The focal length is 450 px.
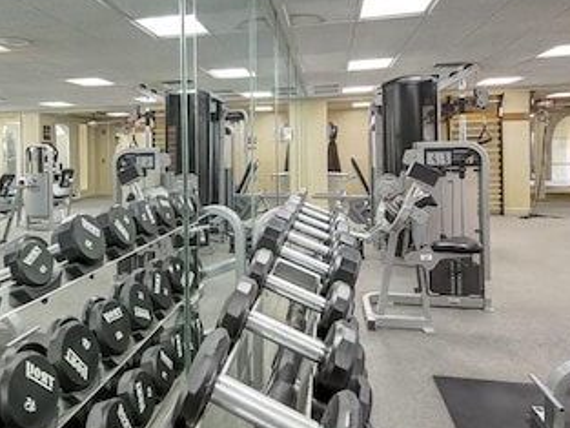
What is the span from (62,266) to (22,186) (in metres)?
5.26

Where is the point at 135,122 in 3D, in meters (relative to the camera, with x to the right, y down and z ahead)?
(-2.18, -1.33, 6.12)

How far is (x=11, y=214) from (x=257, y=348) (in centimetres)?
478

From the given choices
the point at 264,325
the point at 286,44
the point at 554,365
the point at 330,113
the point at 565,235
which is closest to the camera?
the point at 264,325

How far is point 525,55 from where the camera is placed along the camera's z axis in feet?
20.2

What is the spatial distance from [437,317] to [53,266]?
3014 mm

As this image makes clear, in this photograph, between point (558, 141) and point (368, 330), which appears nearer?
point (368, 330)

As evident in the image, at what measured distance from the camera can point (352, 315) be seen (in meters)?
1.44

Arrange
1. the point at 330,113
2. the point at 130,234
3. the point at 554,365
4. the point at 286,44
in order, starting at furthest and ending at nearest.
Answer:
the point at 330,113 > the point at 286,44 > the point at 554,365 > the point at 130,234

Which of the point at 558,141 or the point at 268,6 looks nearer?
the point at 268,6

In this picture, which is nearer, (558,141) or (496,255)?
(496,255)

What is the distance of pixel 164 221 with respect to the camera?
8.14 feet

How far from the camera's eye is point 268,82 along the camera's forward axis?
174 inches

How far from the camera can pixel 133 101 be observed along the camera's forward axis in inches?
329

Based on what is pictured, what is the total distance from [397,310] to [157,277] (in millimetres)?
2270

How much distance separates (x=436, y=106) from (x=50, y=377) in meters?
4.87

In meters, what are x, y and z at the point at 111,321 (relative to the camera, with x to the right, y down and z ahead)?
(-0.70, 0.41, 1.79)

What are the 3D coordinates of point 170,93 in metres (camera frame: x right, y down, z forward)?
(-1.11, -1.16, 4.04)

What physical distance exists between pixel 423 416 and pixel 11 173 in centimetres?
682

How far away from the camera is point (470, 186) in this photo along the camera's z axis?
5.36 metres

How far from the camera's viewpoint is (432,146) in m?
4.06

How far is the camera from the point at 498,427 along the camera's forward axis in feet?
7.89

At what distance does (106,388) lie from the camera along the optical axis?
1.81m
